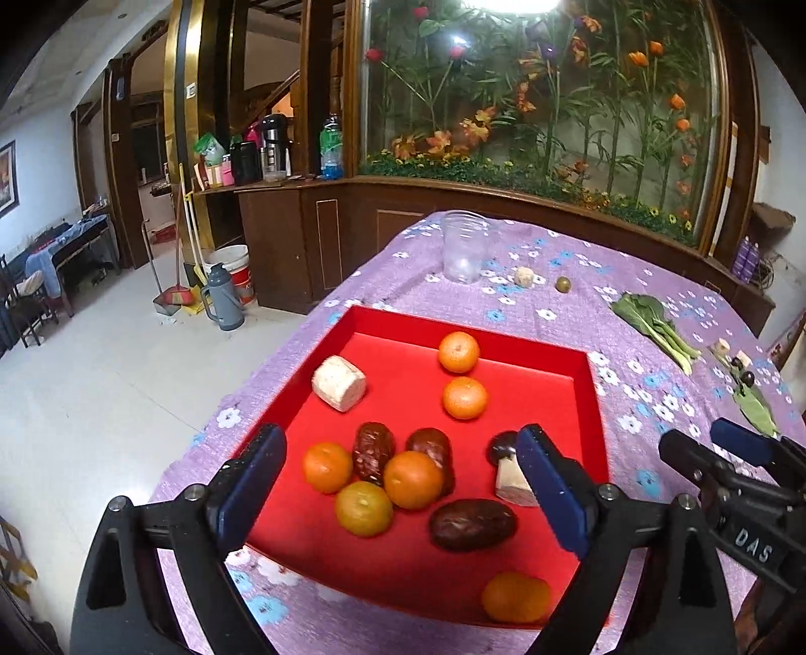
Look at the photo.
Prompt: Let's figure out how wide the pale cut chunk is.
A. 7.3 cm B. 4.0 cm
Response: B.

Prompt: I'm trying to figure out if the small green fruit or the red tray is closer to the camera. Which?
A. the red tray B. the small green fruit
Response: A.

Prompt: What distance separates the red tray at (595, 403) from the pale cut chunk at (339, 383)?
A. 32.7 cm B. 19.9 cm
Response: B.

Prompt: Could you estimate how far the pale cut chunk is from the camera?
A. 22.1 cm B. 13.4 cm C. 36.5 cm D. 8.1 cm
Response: A.

